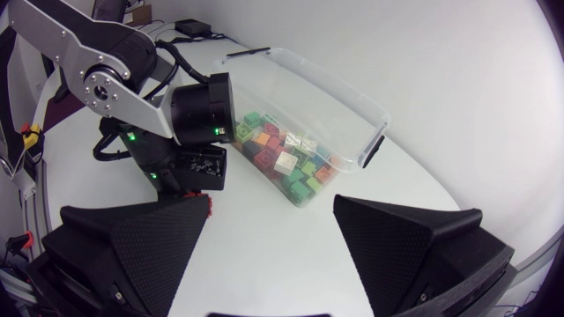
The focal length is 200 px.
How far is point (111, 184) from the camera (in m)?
0.292
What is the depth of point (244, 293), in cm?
23.6
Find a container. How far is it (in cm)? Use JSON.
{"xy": [315, 145], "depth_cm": 22.5}
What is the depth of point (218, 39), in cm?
87.4
